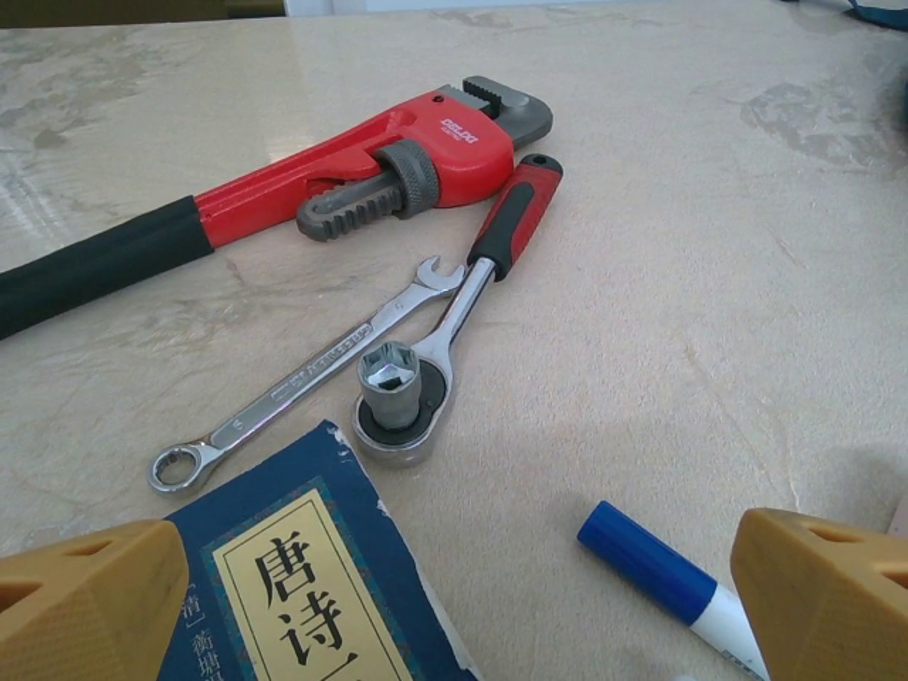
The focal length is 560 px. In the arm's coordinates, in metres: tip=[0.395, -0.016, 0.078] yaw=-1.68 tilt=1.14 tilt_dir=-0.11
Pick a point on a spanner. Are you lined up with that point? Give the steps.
Spanner: pixel (305, 376)
Spot straight below the gripper: (452, 610)
Offset right in the picture ≈ -0.049 m
Offset up in the picture ≈ 0.075 m
Picture right, in the arm's axes = (cos(yaw), sin(yaw)) = (cos(-1.68), sin(-1.68)) = (-0.109, -0.994)
Picture up, in the arm's axes = (-sin(yaw), cos(yaw)) = (0.994, -0.109)
Move = offset right × picture right + offset up × picture up = -0.049 × (-0.109, -0.994) + 0.075 × (0.994, -0.109) = (0.080, 0.041) m
Goal = tip + move = (0.395, -0.016) + (0.080, 0.041) = (0.475, 0.025) m
Length of the move = √(0.080² + 0.041²) = 0.090 m
Lined up (within 0.02 m)? 0.090 ≥ 0.02, so no
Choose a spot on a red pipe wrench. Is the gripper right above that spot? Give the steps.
Red pipe wrench: pixel (355, 156)
Spot straight below the gripper: (452, 610)
Offset right in the picture ≈ -0.041 m
Offset up in the picture ≈ 0.170 m
Picture right, in the arm's axes = (cos(yaw), sin(yaw)) = (cos(-1.68), sin(-1.68)) = (-0.109, -0.994)
Picture up, in the arm's axes = (-sin(yaw), cos(yaw)) = (0.994, -0.109)
Move = offset right × picture right + offset up × picture up = -0.041 × (-0.109, -0.994) + 0.170 × (0.994, -0.109) = (0.173, 0.022) m
Goal = tip + move = (0.395, -0.016) + (0.173, 0.022) = (0.568, 0.006) m
Length of the move = √(0.173² + 0.022²) = 0.174 m
Lined up (within 0.02 m)? 0.174 ≥ 0.02, so no
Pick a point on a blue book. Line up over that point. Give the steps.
Blue book: pixel (312, 582)
Spot straight below the gripper: (452, 610)
Offset right in the picture ≈ -0.034 m
Offset up in the picture ≈ 0.005 m
Picture right, in the arm's axes = (cos(yaw), sin(yaw)) = (cos(-1.68), sin(-1.68)) = (-0.109, -0.994)
Picture up, in the arm's axes = (-sin(yaw), cos(yaw)) = (0.994, -0.109)
Move = offset right × picture right + offset up × picture up = -0.034 × (-0.109, -0.994) + 0.005 × (0.994, -0.109) = (0.009, 0.033) m
Goal = tip + move = (0.395, -0.016) + (0.009, 0.033) = (0.404, 0.017) m
Length of the move = √(0.009² + 0.033²) = 0.034 m
Already lined up (within 0.02 m)? 0.034 ≥ 0.02, so no
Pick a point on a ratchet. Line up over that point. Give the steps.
Ratchet: pixel (454, 327)
Spot straight below the gripper: (452, 610)
Offset right in the picture ≈ 0.000 m
Offset up in the picture ≈ 0.090 m
Picture right, in the arm's axes = (cos(yaw), sin(yaw)) = (cos(-1.68), sin(-1.68)) = (-0.109, -0.994)
Picture up, in the arm's axes = (-sin(yaw), cos(yaw)) = (0.994, -0.109)
Move = offset right × picture right + offset up × picture up = 0.000 × (-0.109, -0.994) + 0.090 × (0.994, -0.109) = (0.089, -0.010) m
Goal = tip + move = (0.395, -0.016) + (0.089, -0.010) = (0.484, -0.026) m
Length of the move = √(0.089² + (-0.010)²) = 0.090 m
Already lined up (within 0.02 m)? 0.090 ≥ 0.02, so no
